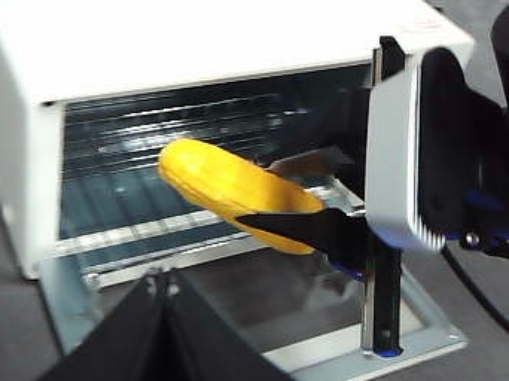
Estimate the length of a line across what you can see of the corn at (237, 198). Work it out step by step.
True span ≈ 3.5 cm
Edges: (226, 220), (256, 165)
Apparent span = √((256 - 226)² + (220 - 165)²) = 63 px
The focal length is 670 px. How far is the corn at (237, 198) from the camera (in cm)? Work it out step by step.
Distance from the camera = focal length · true span / apparent span = 670 · 3.5 / 63 = 37.2 cm
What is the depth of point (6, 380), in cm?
47.6
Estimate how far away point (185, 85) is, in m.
0.436
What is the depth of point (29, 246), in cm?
49.1
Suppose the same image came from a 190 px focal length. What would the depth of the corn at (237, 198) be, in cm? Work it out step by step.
Distance from the camera = focal length · true span / apparent span = 190 · 3.5 / 63 = 10.6 cm
